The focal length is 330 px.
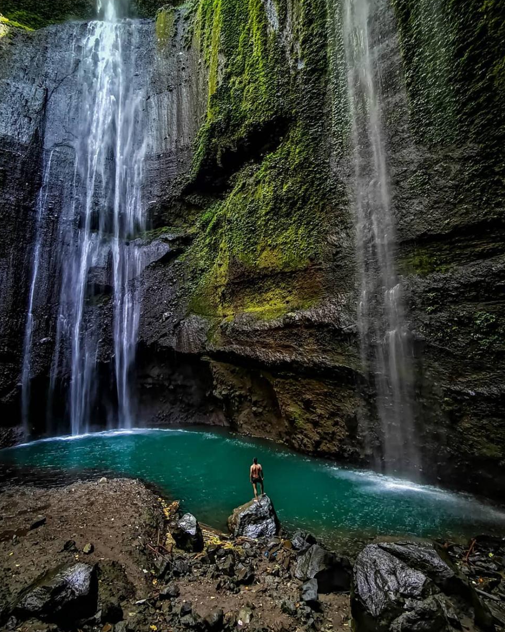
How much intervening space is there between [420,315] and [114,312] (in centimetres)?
1094

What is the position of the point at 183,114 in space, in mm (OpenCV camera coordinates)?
(-2899, -8471, 13766)

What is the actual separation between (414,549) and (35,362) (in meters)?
12.7

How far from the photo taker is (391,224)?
7.23m

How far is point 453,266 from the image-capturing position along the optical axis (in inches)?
247

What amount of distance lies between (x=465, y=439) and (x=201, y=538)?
4838mm

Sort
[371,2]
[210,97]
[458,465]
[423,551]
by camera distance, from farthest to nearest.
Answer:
1. [210,97]
2. [371,2]
3. [458,465]
4. [423,551]

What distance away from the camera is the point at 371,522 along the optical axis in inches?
199

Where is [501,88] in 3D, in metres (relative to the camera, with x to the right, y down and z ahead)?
(4.37, -4.00, 5.81)

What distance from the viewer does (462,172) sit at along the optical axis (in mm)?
6267

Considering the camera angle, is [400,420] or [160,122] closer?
[400,420]

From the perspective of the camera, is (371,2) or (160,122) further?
(160,122)

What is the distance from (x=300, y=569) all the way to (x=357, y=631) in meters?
0.98

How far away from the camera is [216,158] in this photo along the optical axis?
12003mm

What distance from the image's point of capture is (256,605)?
10.6 ft

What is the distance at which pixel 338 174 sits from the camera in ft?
27.1

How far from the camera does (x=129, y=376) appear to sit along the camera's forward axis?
1276 centimetres

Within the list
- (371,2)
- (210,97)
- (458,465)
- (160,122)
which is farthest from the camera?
(160,122)

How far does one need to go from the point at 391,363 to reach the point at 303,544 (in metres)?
3.98

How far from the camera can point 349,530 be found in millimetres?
4813

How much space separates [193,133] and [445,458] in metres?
13.8

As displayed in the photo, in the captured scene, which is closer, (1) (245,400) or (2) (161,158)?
(1) (245,400)

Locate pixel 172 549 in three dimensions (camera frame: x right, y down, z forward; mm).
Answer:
(-1053, 3071, 4347)
